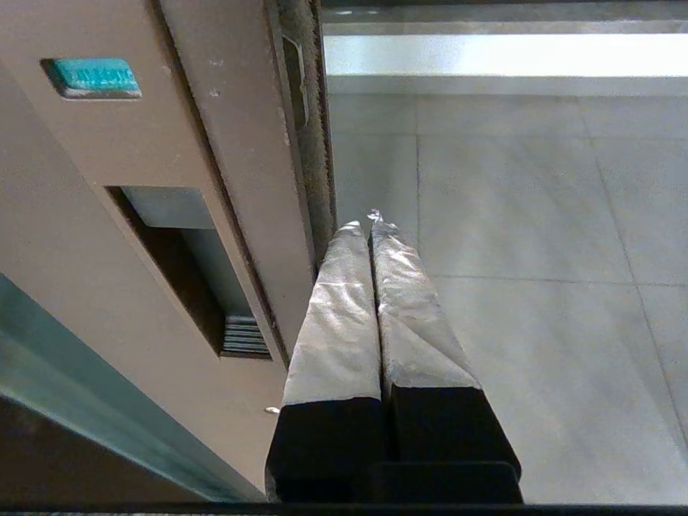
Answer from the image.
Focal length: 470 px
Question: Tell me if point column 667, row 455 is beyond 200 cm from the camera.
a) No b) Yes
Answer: a

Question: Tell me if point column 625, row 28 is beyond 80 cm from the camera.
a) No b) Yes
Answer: b

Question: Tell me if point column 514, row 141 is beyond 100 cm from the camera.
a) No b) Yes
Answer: b

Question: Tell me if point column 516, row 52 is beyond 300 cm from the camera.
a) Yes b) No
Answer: b

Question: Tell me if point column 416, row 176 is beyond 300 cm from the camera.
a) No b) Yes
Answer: a

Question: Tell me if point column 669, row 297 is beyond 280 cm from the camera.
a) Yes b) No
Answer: b

